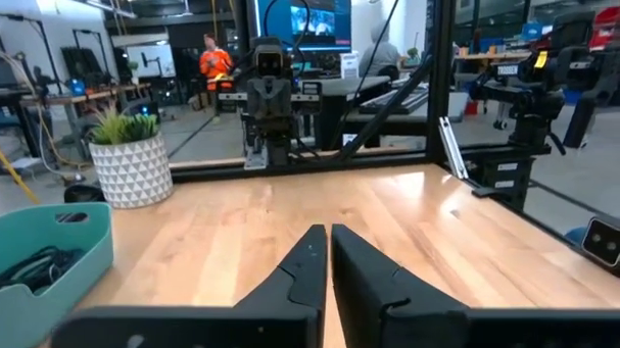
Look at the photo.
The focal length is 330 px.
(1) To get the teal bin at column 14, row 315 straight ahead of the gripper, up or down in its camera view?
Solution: Down, in the image.
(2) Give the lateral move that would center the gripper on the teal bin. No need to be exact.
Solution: Roughly 10 inches to the left for the teal bin.
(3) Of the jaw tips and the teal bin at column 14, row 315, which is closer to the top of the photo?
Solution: The jaw tips are closer to the top edge than the teal bin at column 14, row 315.
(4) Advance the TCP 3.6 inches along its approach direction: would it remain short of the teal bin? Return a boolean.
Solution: True
